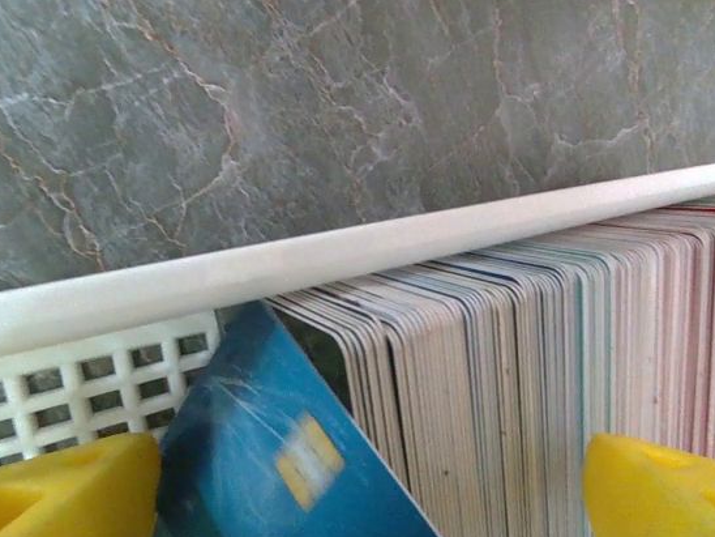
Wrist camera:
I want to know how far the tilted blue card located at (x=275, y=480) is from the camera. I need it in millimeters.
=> Estimated at 77 millimeters.
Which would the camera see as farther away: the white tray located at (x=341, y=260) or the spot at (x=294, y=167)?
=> I think the spot at (x=294, y=167).
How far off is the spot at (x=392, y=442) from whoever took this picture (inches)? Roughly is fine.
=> The spot at (x=392, y=442) sits about 3 inches away.
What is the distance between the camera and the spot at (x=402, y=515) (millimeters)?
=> About 72 millimeters from the camera.
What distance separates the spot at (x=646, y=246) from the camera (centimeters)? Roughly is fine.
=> Close to 9 centimeters.
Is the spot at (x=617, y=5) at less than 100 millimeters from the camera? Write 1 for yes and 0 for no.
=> 0
